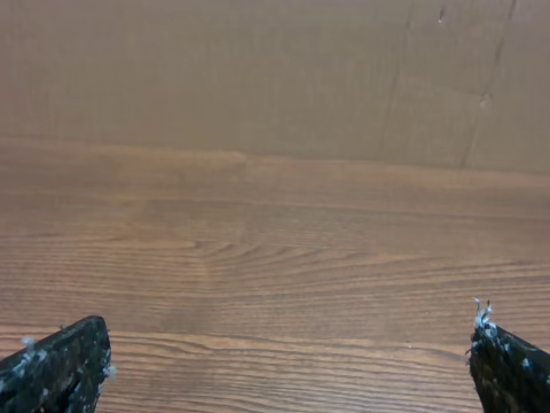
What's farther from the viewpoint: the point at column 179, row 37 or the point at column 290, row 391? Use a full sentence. Comparing the point at column 179, row 37 with the point at column 290, row 391, the object at greater depth is the point at column 179, row 37.
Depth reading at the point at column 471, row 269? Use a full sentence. In camera coordinates, the point at column 471, row 269 has a depth of 38.1 cm.
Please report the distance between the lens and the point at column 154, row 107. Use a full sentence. Looking through the camera, the point at column 154, row 107 is about 58.1 cm away.
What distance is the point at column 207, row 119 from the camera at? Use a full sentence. The camera sees the point at column 207, row 119 at a depth of 58.8 cm.
